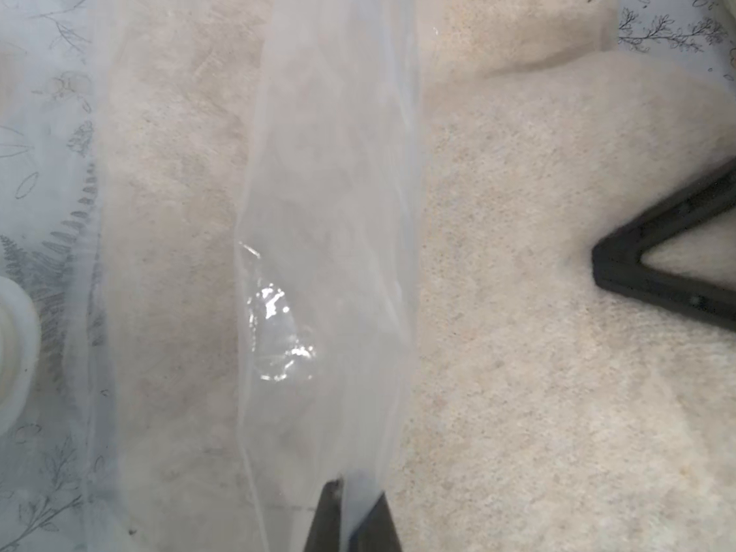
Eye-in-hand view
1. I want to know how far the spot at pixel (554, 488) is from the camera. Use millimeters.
146 millimeters
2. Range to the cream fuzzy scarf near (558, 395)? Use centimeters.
15.3 centimeters
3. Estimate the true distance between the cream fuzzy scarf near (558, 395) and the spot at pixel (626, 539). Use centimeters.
4.1 centimeters
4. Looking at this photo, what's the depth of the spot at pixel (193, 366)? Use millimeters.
173 millimeters
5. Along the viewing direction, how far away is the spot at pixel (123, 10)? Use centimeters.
19.6 centimeters
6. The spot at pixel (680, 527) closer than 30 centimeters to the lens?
yes
